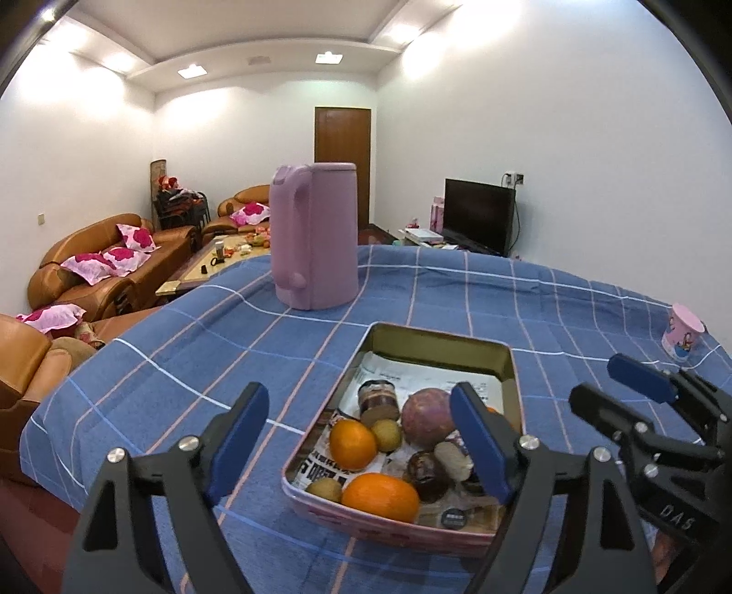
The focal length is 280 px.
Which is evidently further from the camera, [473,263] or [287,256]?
[473,263]

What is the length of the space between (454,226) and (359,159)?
2.680 metres

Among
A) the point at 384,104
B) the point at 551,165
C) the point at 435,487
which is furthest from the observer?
the point at 384,104

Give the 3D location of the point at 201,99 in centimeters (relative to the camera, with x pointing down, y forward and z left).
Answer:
(-321.6, 279.1, 237.6)

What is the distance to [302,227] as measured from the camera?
1.182 feet

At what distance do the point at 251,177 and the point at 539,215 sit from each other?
379.1cm

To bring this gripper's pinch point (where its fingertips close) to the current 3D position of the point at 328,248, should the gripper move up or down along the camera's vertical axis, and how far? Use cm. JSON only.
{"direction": "up", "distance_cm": 12.5}

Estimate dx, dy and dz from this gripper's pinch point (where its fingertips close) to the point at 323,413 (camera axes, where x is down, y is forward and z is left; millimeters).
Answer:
(38, 59, 25)

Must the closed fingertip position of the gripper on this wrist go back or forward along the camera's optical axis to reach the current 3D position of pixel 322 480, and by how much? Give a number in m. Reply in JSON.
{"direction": "forward", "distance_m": 0.024}

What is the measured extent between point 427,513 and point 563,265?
62.78 inches

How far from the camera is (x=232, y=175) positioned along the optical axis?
3.512m

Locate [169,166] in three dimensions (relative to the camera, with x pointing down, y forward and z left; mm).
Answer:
(-2229, 3118, 2876)

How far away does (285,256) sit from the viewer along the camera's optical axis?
0.330 metres

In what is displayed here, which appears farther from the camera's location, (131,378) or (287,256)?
(287,256)

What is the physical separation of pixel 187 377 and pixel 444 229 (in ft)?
7.344

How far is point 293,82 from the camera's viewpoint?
3089mm

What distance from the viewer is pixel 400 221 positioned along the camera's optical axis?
3.425m

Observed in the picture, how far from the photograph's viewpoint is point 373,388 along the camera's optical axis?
0.224m

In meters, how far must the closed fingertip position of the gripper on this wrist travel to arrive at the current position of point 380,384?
0.102

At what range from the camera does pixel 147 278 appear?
1743mm

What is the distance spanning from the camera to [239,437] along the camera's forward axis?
8.1cm

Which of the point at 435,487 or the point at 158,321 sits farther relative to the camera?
the point at 158,321

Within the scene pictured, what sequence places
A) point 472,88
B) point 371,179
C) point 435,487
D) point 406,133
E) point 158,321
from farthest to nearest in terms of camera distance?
1. point 371,179
2. point 406,133
3. point 472,88
4. point 158,321
5. point 435,487

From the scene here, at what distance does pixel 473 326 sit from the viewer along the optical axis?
376 mm

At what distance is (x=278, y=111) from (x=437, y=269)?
4259 millimetres

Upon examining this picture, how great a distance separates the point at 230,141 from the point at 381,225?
8.858 feet

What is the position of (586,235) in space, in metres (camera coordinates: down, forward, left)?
(-0.396, 1.043, -1.174)
